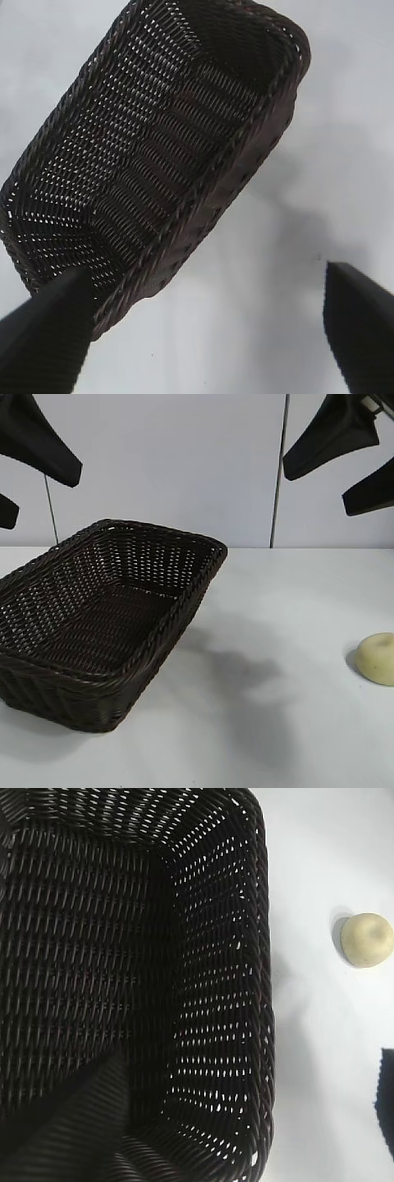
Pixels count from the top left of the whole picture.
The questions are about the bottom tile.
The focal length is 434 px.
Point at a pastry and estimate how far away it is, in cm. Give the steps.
Position in the image: (369, 939)
Opposite edges: (368, 913), (368, 967)
Apparent size = 967 - 913 = 54 px
Physical size: about 7.8 cm
Distance from the camera = focal length * physical size / apparent size = 434 * 7.8 / 54 = 62.7 cm
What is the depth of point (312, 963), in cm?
57.1
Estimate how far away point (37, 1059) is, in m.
0.32
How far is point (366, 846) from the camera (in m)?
0.72
